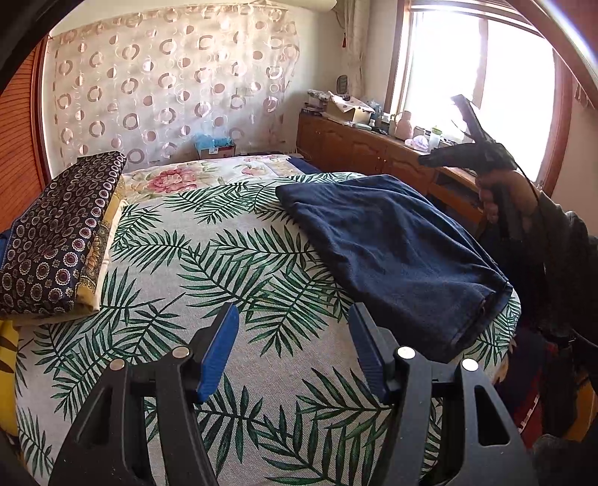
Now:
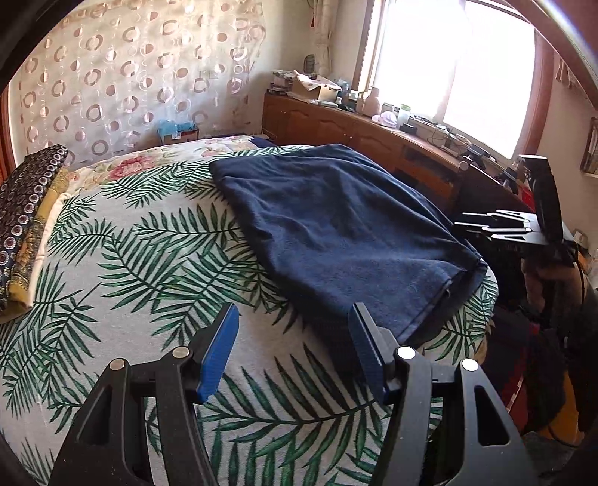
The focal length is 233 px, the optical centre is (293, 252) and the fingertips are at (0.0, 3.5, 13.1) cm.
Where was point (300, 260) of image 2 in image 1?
[373, 282]
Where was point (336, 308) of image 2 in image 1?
[411, 322]
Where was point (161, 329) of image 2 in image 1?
[258, 336]
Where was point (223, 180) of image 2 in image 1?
[294, 206]
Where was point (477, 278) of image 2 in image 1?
[504, 299]
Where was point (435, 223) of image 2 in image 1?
[472, 251]
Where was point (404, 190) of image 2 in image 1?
[446, 220]
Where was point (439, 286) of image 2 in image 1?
[476, 304]
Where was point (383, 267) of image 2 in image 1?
[435, 289]
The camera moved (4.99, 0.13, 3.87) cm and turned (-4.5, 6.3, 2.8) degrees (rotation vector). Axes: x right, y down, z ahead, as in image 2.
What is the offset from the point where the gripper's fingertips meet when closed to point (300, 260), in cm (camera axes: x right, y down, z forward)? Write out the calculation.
Same point in image 1: (373, 282)
Lens distortion: too large to triangulate
Estimated depth ~ 18.9 cm
Right of the camera = (x - centre x) * depth / focal length = (300 - 293) * 18.9 / 233 = 0.6 cm
Down from the camera = (y - centre y) * depth / focal length = (260 - 252) * 18.9 / 233 = 0.6 cm
From the fingertips = (right, down, depth) - fingertips = (0.6, 0.6, 18.9) - (0.0, 3.5, 13.1) = (0.6, -2.9, 5.8) cm
Between the fingers? no
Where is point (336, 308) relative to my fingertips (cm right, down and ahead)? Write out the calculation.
Same point in image 1: (411, 322)
Lens distortion: too large to triangulate
Estimated depth ~ 15.0 cm
Right of the camera ~ 2.9 cm
Down from the camera ~ 3.7 cm
From the fingertips = (right, down, depth) - fingertips = (2.9, 3.7, 15.0) - (0.0, 3.5, 13.1) = (2.9, 0.2, 1.9) cm
Between the fingers? no
